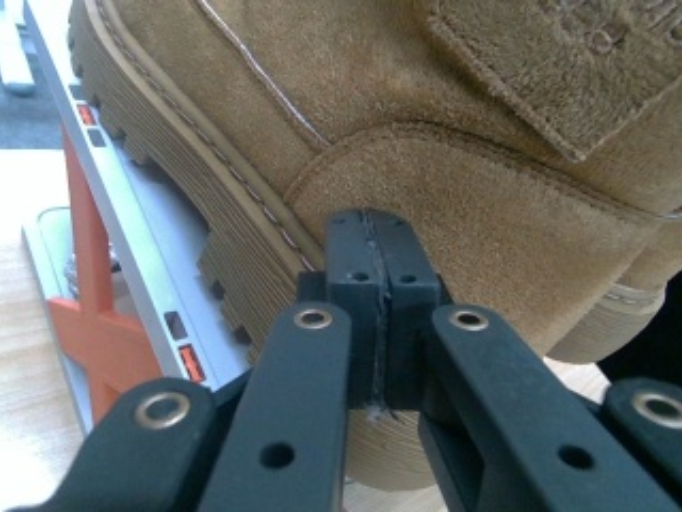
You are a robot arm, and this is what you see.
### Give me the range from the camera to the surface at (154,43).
about 154 mm

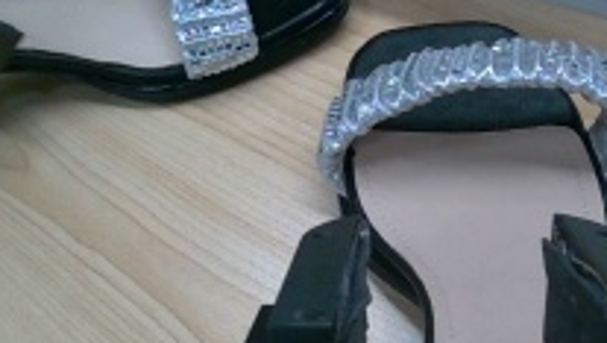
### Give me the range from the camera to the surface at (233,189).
about 246 mm

